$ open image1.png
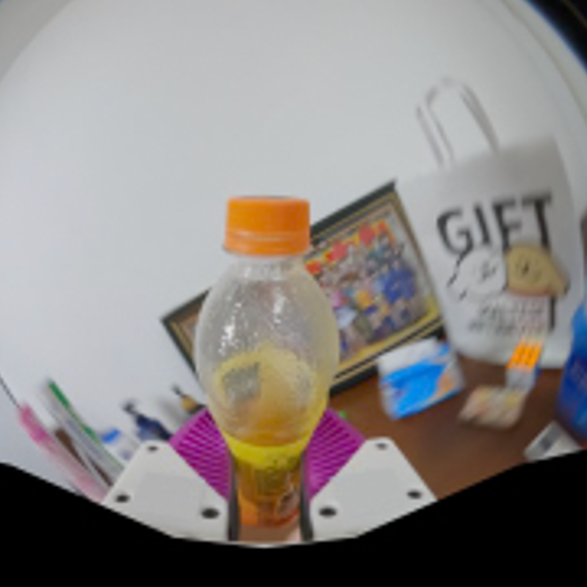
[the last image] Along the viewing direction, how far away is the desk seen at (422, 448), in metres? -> The desk seen at (422, 448) sits 0.372 m from the camera.
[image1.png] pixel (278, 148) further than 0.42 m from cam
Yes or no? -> Yes.
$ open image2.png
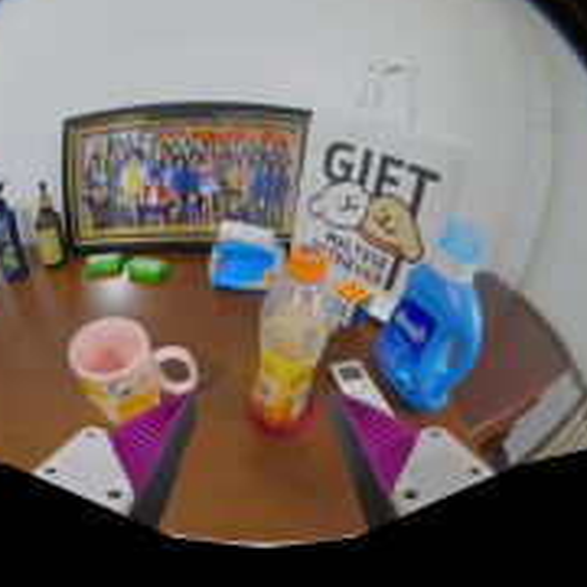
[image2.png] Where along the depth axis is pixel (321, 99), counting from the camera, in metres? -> From where the picture was taken, pixel (321, 99) is about 0.616 m away.
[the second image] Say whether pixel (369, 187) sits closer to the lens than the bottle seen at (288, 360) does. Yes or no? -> No.
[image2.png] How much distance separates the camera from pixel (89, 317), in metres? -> Along the camera's viewing axis, pixel (89, 317) is 0.400 m out.
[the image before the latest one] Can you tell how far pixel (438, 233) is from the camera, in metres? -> The scene depth at pixel (438, 233) is 0.415 m.
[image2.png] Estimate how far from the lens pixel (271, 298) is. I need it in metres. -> The camera is separated from pixel (271, 298) by 0.233 m.
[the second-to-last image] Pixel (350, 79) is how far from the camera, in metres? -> Pixel (350, 79) sits 0.544 m from the camera.
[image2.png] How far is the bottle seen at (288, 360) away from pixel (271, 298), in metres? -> The segment joining the bottle seen at (288, 360) and pixel (271, 298) has a length of 0.056 m.
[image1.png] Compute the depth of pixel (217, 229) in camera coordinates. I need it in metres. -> The z-distance from the camera to pixel (217, 229) is 0.642 m.
